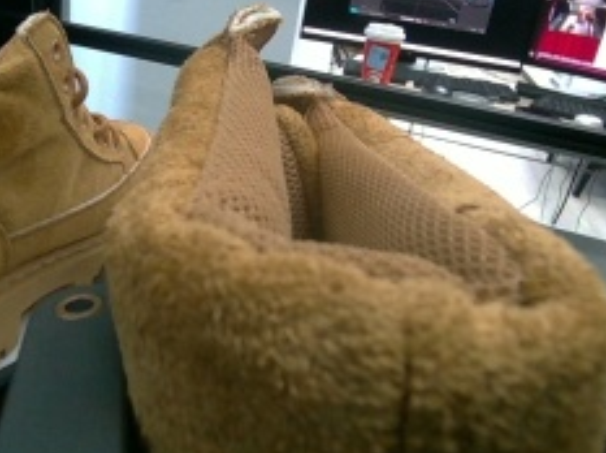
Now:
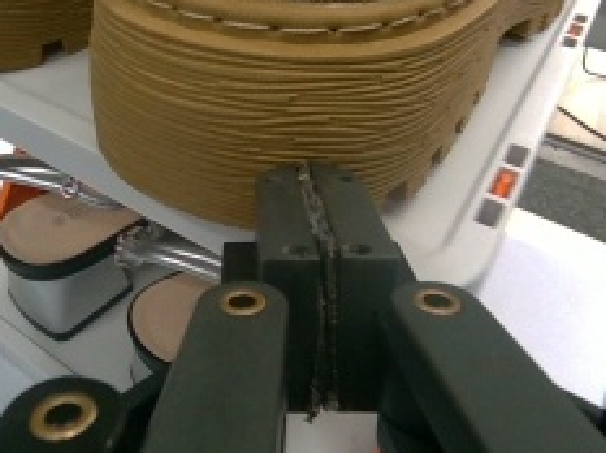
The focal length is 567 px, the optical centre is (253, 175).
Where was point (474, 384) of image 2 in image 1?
on the gripper
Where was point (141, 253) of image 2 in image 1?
out of view
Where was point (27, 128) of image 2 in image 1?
out of view
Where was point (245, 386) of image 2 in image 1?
on the gripper
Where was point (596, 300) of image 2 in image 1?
out of view
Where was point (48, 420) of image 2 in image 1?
on the gripper
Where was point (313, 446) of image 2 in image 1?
out of view
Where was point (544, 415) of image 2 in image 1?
on the gripper
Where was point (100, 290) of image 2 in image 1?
out of view
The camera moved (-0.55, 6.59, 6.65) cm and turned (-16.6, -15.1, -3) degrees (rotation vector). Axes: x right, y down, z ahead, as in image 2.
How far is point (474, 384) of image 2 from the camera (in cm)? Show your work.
In image 1: it moves with the camera, so can't triangulate
Depth by eye ≈ 5.6 cm
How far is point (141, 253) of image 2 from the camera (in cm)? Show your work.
In image 1: out of view, so can't triangulate
Depth by eye ≈ 22.6 cm
